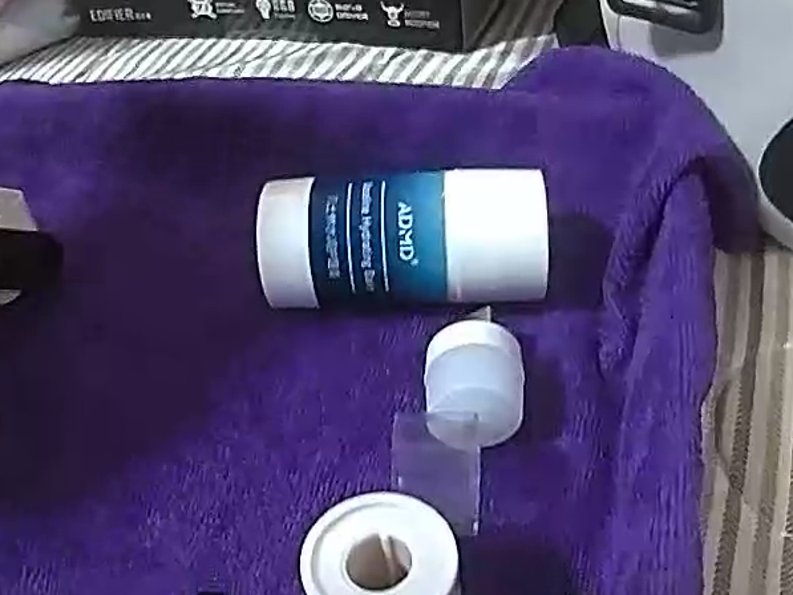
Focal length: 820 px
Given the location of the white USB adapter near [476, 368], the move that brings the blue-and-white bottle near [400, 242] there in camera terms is 0.7 inches to the right, 1.3 inches down and 0.8 inches back.
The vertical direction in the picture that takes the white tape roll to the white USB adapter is up.
